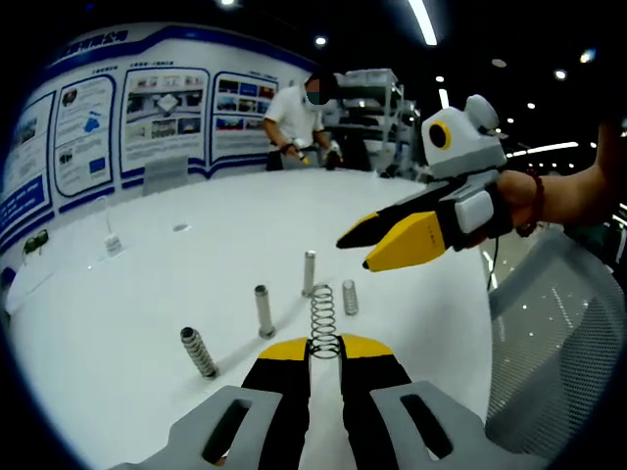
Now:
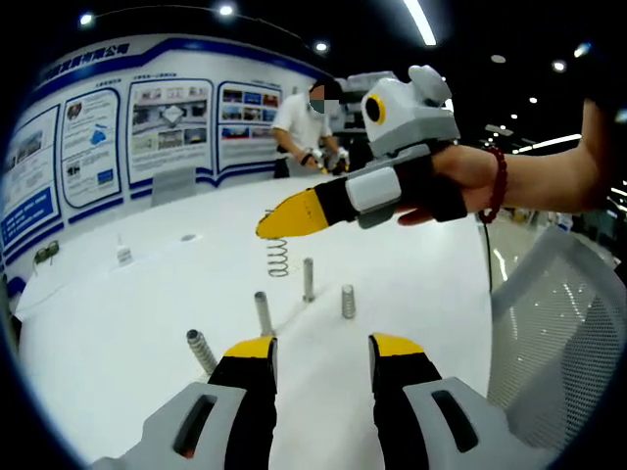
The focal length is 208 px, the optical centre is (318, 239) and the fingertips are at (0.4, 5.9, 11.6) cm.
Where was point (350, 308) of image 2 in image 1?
[352, 304]
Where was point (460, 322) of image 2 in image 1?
[462, 320]
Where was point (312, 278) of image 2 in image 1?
[313, 273]
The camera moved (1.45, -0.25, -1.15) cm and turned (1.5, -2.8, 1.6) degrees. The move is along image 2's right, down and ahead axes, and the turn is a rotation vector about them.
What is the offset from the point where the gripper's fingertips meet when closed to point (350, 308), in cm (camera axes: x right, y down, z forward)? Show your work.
Match in image 1: (352, 304)
Lens distortion: small
With the camera's turn undone = (352, 304) rotated by (-1.5, 2.8, -1.6) degrees = (365, 310)
Shift in x = 365 - 350 = 15 px
Pixels from centre = 365 - 318 = 47 px
Depth = (focal length * move right - pixels from centre * move ahead) / shift = (208 * 1.45 - 47 * (-1.15)) / 15 = (301.6 - (-54.05)) / 15 = 355.65 / 15 = 23.7 cm
Right of the camera ~ 3.8 cm
Down from the camera ~ 8.2 cm
Offset = (right, down, depth) - fingertips = (3.8, 8.2, 23.7) - (0.4, 5.9, 11.6) = (3.4, 2.3, 12.1) cm
Would the fingertips close on that exact spot? no
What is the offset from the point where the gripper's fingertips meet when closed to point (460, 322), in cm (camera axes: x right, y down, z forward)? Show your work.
Match in image 1: (462, 320)
Lens distortion: too large to triangulate
Depth by eye ~ 20.8 cm
Right of the camera ~ 18.5 cm
Down from the camera ~ 10.8 cm
Offset = (right, down, depth) - fingertips = (18.5, 10.8, 20.8) - (0.4, 5.9, 11.6) = (18.1, 4.9, 9.2) cm
Would the fingertips close on that exact spot? no
